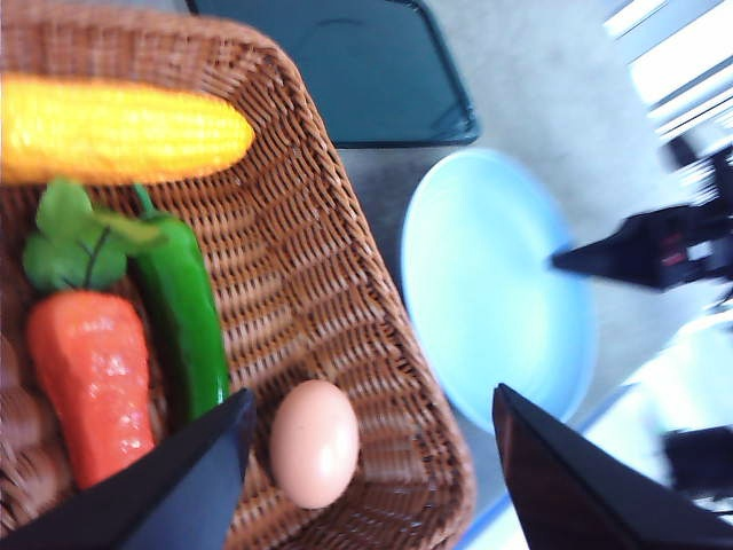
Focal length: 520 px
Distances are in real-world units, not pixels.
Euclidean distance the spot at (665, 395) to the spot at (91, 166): 59.2cm.
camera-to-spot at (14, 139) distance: 20.7cm.
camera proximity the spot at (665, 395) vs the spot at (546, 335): The spot at (546, 335).
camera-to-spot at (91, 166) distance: 23.2cm.
